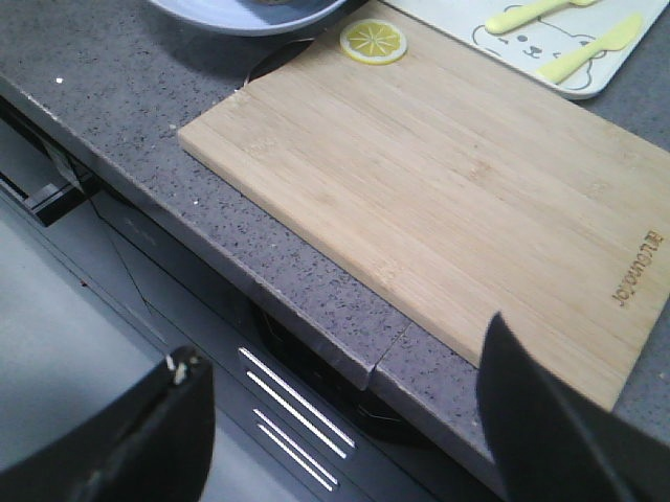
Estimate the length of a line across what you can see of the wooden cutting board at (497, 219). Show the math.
Real size ≈ 32.6 cm
Edge pixels: (245, 86), (662, 306)
Size in pixels = sqrt((662 - 245)^2 + (306 - 86)^2) = 471 px
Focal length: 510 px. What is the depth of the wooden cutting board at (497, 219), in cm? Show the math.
Distance = focal length * real size / size in pixels = 510 * 32.6 / 471 = 35.3 cm
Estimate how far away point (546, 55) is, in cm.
47.2
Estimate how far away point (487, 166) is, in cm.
37.5
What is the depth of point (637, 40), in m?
0.484
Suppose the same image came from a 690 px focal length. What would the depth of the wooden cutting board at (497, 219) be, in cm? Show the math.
Distance = focal length * real size / size in pixels = 690 * 32.6 / 471 = 47.8 cm
